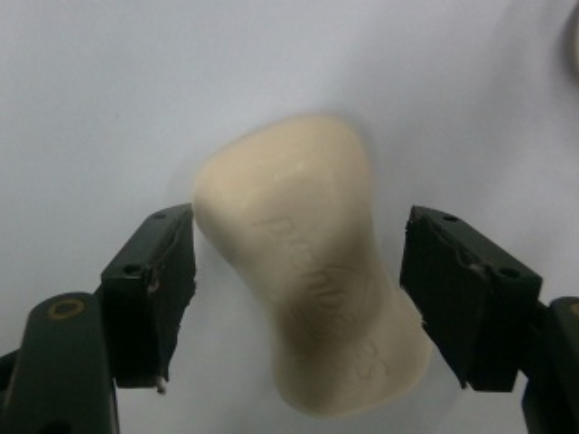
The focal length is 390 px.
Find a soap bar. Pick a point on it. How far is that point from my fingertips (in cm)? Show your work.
Where the fingertips would meet: pixel (290, 247), depth ~ 11.2 cm
Soap bar: pixel (283, 190), depth ~ 10.0 cm
Forward = object depth - fingertip depth = 10.0 - 11.2 = -1.2 cm
Right of the fingertips ~ -0.3 cm
Down from the fingertips ~ -1.5 cm
Total distance = sqrt(forward**2 + right**2 + down**2) = sqrt((-1.2)**2 + (-0.3)**2 + (-1.5)**2) = 1.9 cm
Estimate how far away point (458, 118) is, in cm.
12.2
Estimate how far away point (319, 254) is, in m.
0.102
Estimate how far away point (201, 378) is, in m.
0.147
